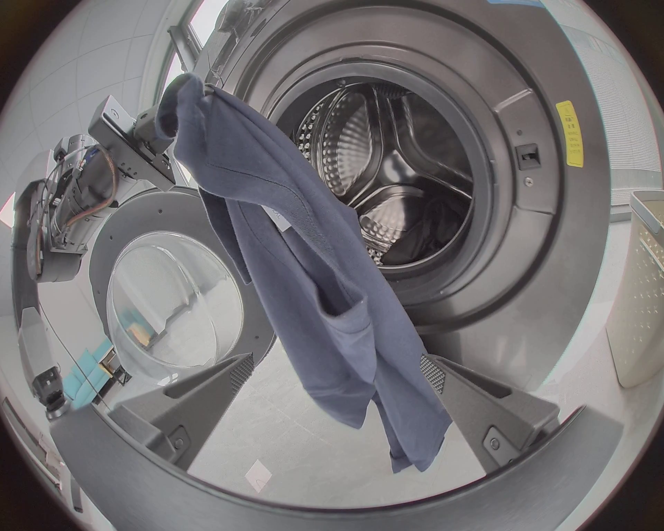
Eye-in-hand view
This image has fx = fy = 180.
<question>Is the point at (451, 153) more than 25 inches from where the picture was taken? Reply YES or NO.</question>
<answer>NO</answer>
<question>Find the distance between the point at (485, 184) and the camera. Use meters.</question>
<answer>approximately 0.119 meters</answer>
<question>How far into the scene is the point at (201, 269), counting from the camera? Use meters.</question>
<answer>approximately 0.260 meters</answer>
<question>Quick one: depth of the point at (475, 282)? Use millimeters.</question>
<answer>approximately 177 millimeters</answer>
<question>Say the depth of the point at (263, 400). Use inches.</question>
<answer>approximately 20.7 inches</answer>
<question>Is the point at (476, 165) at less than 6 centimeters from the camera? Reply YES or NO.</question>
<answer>NO</answer>
